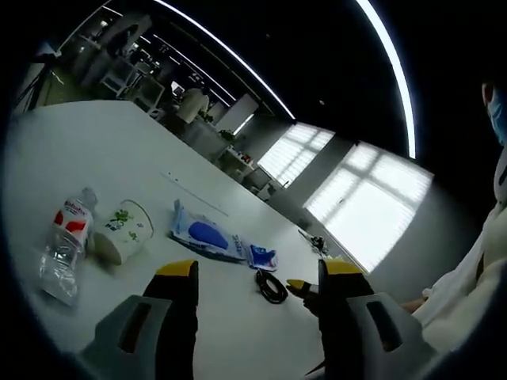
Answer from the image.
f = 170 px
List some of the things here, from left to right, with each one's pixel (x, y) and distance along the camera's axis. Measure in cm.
white chair: [147, 93]; 184.8 cm
blue white wipes package: [197, 232]; 35.6 cm
green potted plant: [226, 134]; 369.7 cm
white chair: [258, 178]; 337.5 cm
black cable coil: [261, 276]; 38.7 cm

